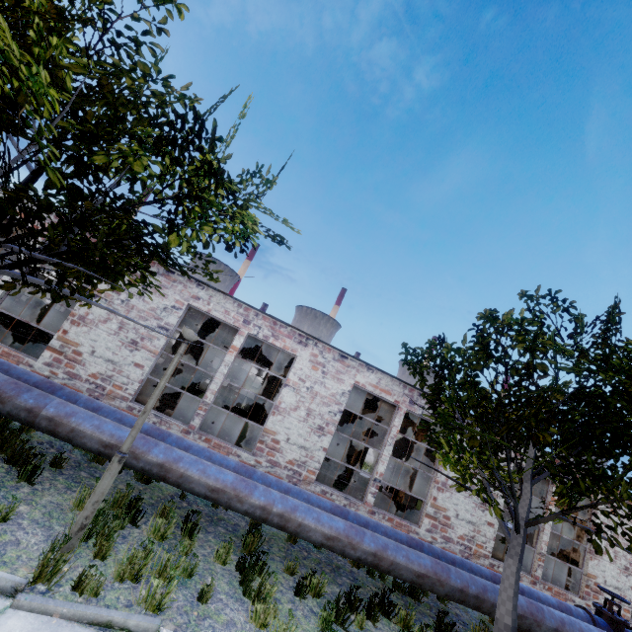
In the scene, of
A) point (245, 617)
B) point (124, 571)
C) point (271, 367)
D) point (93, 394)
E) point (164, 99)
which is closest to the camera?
point (164, 99)

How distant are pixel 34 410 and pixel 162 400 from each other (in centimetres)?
1261

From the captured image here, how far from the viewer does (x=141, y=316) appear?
918 cm

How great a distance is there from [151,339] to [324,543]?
6861 mm

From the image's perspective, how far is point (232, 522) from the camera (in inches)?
284

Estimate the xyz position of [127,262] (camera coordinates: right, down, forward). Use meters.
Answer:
(-2.77, -0.79, 4.65)

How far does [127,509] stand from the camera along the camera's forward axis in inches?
216

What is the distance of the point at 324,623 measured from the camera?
4.66 m

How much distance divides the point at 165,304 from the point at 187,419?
3558 mm

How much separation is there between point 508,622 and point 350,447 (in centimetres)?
1729

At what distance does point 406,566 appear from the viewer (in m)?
6.24

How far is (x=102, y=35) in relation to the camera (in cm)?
334

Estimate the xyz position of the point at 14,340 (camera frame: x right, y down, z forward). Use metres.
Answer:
(-9.46, 0.76, 9.91)

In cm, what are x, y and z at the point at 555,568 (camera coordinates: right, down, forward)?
(1704, 1795, 2248)

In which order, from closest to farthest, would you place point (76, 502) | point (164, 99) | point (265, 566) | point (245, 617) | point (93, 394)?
point (164, 99) → point (245, 617) → point (76, 502) → point (265, 566) → point (93, 394)

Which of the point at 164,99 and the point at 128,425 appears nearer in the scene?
the point at 164,99

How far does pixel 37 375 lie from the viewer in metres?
6.58

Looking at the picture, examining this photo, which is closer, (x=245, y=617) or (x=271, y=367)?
(x=245, y=617)

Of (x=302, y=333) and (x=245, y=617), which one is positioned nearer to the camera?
(x=245, y=617)

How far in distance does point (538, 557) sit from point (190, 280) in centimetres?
1438

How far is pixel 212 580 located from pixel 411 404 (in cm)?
752

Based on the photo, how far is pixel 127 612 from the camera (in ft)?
12.3

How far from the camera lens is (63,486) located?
18.5ft
